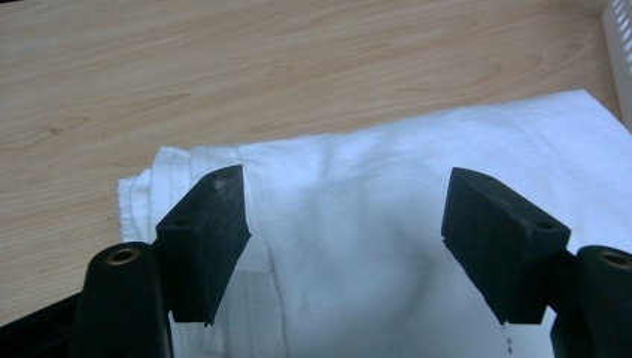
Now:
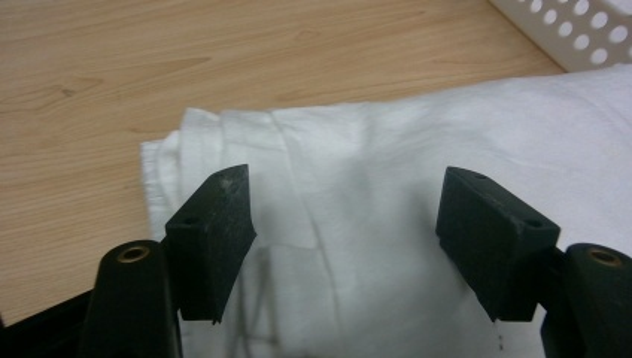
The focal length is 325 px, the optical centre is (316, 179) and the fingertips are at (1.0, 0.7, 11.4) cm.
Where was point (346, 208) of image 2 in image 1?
[298, 233]
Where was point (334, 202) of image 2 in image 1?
[288, 229]
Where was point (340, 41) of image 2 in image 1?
[311, 73]
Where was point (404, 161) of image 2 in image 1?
[352, 189]
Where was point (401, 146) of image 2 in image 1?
[352, 176]
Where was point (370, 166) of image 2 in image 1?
[323, 195]
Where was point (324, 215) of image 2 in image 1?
[278, 241]
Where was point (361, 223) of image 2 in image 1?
[311, 246]
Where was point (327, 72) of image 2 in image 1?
[297, 103]
